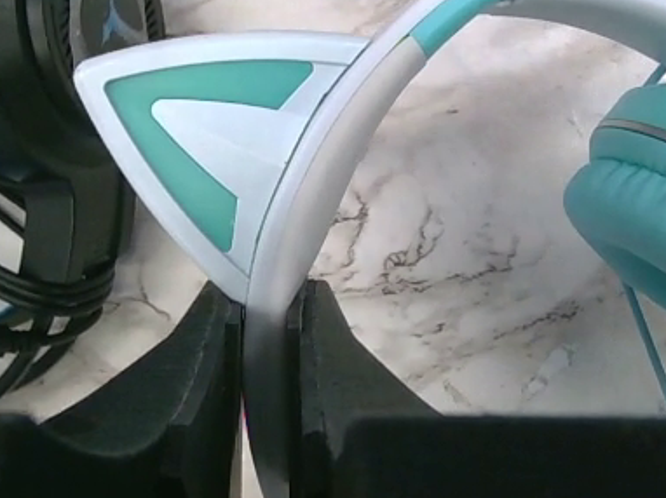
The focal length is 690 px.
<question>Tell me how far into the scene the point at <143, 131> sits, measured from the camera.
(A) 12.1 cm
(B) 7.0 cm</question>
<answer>(A) 12.1 cm</answer>
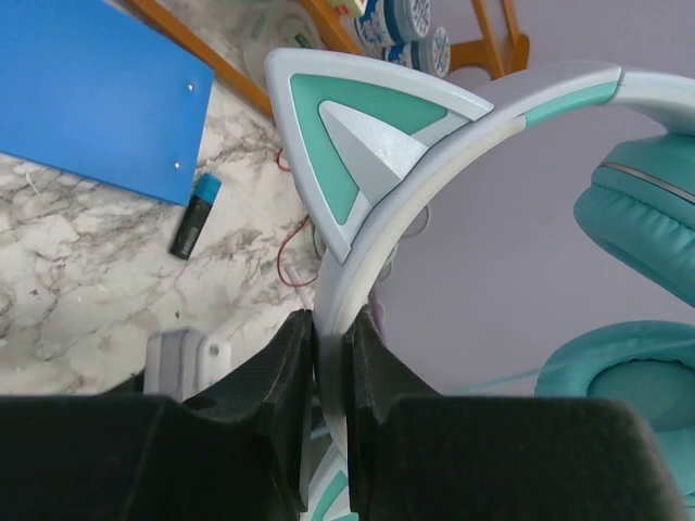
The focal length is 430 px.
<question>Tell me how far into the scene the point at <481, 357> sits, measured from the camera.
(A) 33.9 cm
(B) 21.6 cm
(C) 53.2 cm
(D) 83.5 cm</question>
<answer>(D) 83.5 cm</answer>
